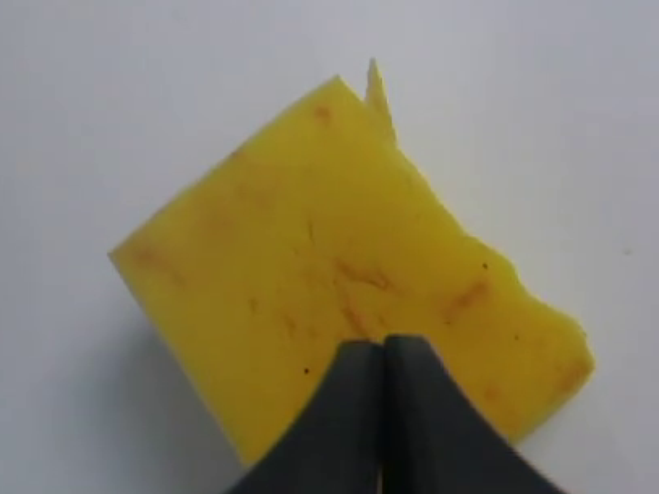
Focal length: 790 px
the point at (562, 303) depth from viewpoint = 280 millimeters.
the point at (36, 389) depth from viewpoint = 331 millimeters.
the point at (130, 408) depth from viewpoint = 318 millimeters.
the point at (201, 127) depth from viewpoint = 335 millimeters.
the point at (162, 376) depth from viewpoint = 317 millimeters.
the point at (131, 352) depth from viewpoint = 323 millimeters.
